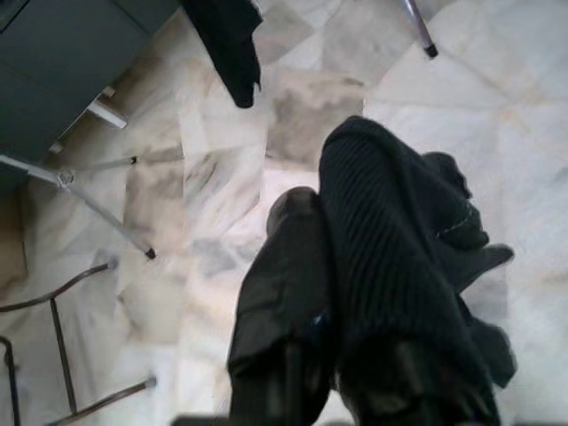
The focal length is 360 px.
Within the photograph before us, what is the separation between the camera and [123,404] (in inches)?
42.18

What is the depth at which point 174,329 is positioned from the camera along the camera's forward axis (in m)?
1.06

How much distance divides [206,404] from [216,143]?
0.79m

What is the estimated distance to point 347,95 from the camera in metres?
1.03

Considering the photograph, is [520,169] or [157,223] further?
[157,223]

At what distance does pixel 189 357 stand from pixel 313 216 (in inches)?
42.11

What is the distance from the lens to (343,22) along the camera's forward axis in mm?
1116

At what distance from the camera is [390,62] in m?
1.00

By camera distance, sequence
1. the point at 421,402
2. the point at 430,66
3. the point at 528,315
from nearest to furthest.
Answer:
the point at 421,402 < the point at 528,315 < the point at 430,66

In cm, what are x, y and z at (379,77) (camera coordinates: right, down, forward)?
(26.4, -36.7, 99.8)

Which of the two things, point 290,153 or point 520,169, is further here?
point 290,153

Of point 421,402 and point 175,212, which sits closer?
point 421,402

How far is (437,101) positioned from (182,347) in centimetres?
96.7

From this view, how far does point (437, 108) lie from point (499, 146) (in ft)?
0.57

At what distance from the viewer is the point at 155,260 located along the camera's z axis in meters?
1.18

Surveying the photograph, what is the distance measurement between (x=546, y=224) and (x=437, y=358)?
33.29 inches

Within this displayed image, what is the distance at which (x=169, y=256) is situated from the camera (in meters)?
1.16

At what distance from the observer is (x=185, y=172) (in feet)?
4.07

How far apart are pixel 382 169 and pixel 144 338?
3.943 ft

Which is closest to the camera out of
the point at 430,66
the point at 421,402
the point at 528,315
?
the point at 421,402

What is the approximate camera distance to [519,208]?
76.9cm

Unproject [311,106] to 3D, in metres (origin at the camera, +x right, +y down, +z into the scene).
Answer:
(0.081, -0.309, 1.074)

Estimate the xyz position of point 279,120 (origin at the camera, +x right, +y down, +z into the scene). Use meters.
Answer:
(-0.017, -0.276, 1.115)
